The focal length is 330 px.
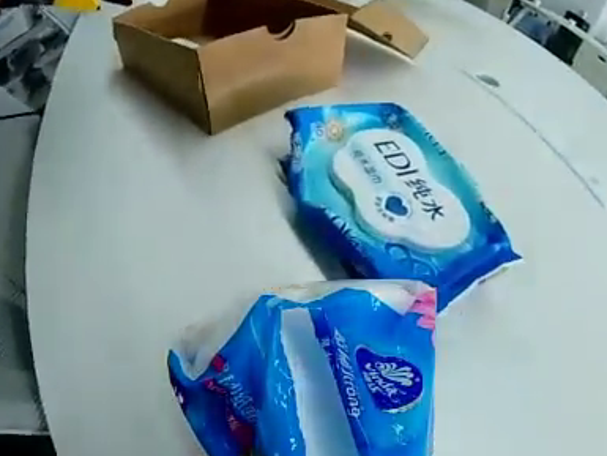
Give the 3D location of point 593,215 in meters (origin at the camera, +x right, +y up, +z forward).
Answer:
(0.321, 0.041, 0.274)

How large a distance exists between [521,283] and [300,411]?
21.9cm

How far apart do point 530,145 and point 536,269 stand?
0.192m

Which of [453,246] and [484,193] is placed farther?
[484,193]

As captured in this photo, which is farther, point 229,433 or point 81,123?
point 81,123

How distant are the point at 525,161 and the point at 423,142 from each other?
0.535 feet

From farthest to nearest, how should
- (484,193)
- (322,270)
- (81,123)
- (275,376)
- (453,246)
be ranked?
(81,123)
(484,193)
(322,270)
(453,246)
(275,376)

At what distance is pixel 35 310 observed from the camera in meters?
0.184

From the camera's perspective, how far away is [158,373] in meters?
0.164

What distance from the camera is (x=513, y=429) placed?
147 mm

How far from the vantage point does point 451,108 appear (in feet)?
1.140

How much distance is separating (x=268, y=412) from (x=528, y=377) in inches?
7.64

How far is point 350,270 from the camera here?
0.676 ft

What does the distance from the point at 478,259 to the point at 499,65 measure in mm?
513

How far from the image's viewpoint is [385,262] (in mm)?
178

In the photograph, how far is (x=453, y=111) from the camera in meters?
0.343

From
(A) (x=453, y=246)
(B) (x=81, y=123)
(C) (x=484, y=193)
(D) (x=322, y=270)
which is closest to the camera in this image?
(A) (x=453, y=246)

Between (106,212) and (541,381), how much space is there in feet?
1.137

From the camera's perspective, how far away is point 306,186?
8.38 inches

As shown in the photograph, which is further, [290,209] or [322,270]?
[290,209]

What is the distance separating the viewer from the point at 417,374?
0.236 ft

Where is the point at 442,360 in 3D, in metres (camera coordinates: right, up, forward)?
(0.083, -0.076, 0.175)

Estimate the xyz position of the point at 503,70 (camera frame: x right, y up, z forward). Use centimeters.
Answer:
(33.8, 30.9, 47.4)
